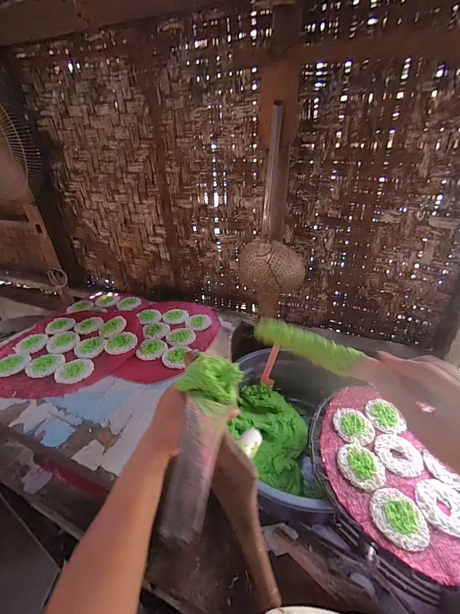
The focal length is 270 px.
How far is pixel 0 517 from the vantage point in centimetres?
104.5

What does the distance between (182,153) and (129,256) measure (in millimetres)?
484

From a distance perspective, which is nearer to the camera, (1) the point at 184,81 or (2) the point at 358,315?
(1) the point at 184,81

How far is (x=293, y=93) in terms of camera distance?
0.574 m

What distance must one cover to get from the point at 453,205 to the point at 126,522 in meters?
0.891

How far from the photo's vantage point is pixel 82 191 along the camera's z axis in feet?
3.498

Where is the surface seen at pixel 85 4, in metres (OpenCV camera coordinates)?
(-0.395, -0.824, 0.734)

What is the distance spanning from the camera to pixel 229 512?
34.3cm

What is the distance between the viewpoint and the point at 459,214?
2.168 feet

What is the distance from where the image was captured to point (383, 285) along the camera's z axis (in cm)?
82.0

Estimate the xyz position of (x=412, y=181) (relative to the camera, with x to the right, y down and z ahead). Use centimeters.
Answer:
(46.2, -31.8, 68.4)

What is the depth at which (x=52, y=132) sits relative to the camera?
0.987 meters

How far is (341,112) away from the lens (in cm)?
67.6

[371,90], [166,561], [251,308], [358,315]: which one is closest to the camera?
[166,561]

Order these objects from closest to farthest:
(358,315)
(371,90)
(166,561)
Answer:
(166,561) → (371,90) → (358,315)

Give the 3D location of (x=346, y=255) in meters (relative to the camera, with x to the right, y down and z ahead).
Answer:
(0.357, -0.158, 0.827)

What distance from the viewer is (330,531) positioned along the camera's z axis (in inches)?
22.03

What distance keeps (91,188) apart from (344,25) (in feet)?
3.047

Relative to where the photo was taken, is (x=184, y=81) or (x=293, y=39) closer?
(x=293, y=39)

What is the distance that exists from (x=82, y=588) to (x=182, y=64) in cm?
104.4

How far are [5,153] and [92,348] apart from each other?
2.812ft

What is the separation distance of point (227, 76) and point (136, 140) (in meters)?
0.360

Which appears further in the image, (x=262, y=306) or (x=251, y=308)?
(x=251, y=308)
